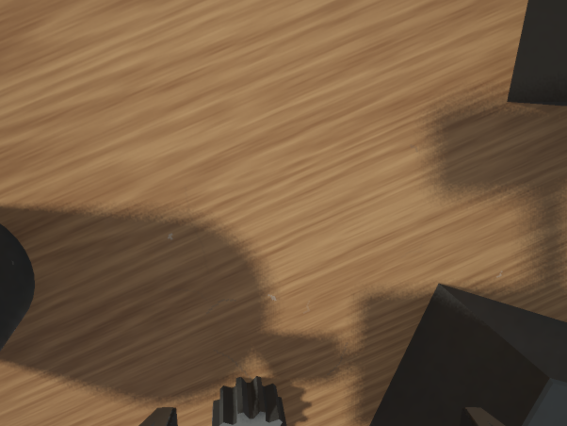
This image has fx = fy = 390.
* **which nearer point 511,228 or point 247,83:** point 247,83
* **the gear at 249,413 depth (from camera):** 5.6 inches
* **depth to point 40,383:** 5.7 inches
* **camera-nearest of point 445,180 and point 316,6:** point 316,6
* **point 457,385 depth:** 5.2 inches
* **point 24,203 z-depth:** 5.0 inches
